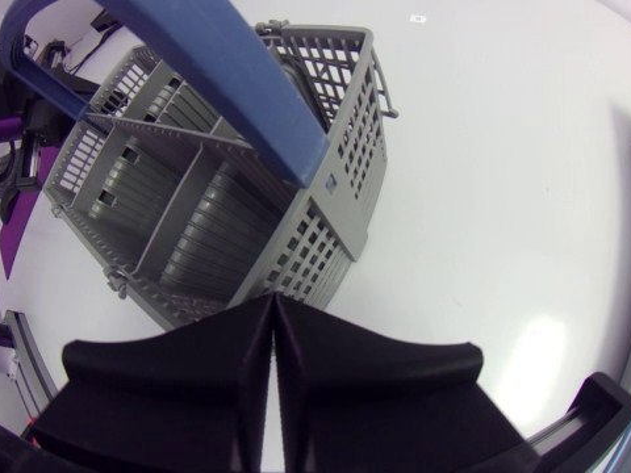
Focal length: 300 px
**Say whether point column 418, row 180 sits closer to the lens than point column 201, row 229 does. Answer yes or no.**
No

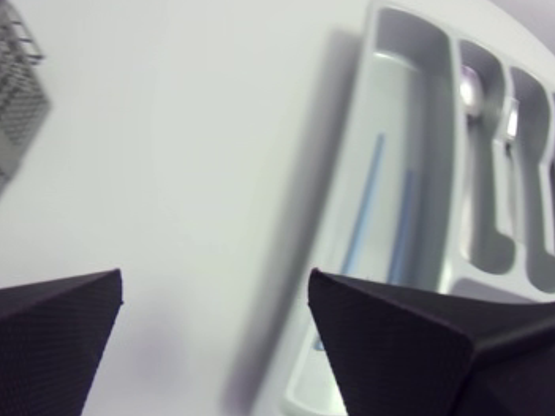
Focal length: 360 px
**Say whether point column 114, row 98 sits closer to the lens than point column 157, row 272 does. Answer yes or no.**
No

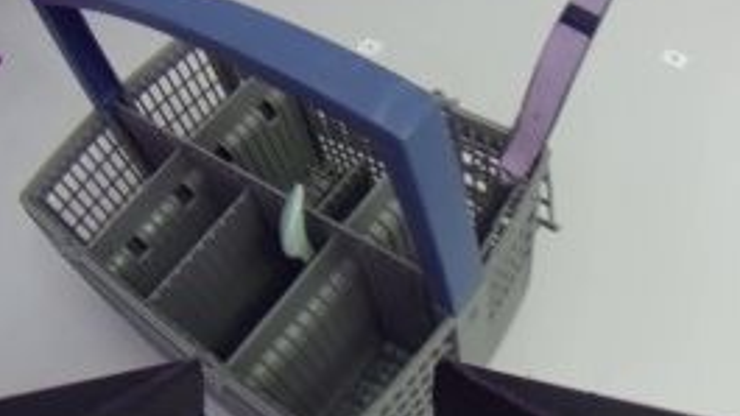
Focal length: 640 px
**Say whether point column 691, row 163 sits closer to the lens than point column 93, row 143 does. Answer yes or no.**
No

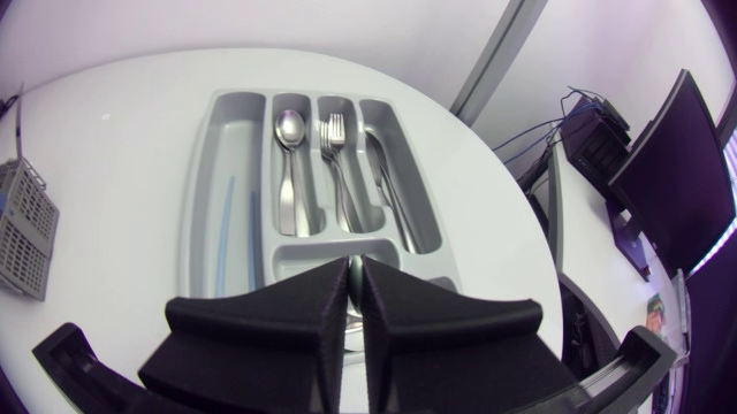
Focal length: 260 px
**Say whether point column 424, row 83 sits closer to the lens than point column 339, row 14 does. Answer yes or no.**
No

